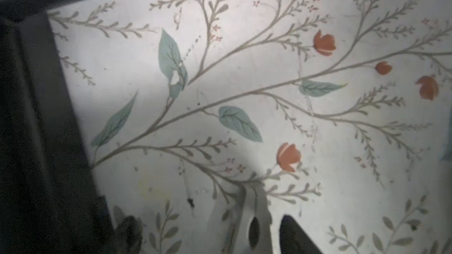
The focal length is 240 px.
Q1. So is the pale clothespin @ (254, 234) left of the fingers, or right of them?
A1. right

